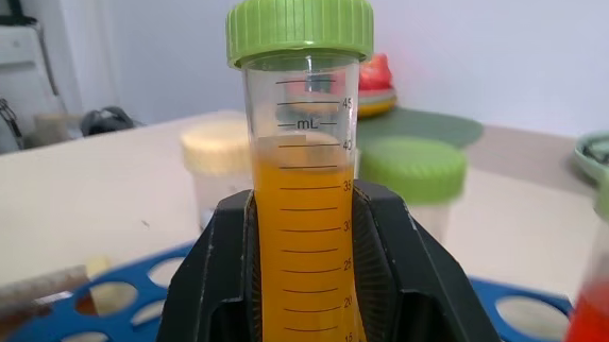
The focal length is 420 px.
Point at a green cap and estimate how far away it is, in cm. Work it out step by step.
Position in the image: (293, 18)
Edge pixels: (226, 30), (372, 21)
Span in the image = sqrt((372 - 226)**2 + (30 - 21)**2) = 146 px
Real span ~ 3.0 cm
Distance = focal length * real span / span in the image = 420 * 3.0 / 146 = 8.6 cm
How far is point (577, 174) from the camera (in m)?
0.409
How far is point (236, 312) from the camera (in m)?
0.066
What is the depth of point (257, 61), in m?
0.086
